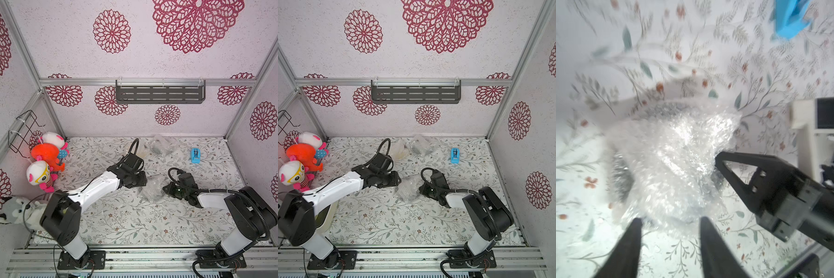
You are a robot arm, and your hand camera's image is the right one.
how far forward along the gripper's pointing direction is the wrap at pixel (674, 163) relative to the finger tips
8.0 centimeters along the approach axis.
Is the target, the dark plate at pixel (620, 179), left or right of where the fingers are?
Confirmed: left.
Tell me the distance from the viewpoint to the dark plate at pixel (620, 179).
17.8 centimeters or so.
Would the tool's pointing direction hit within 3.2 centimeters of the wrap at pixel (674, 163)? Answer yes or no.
yes
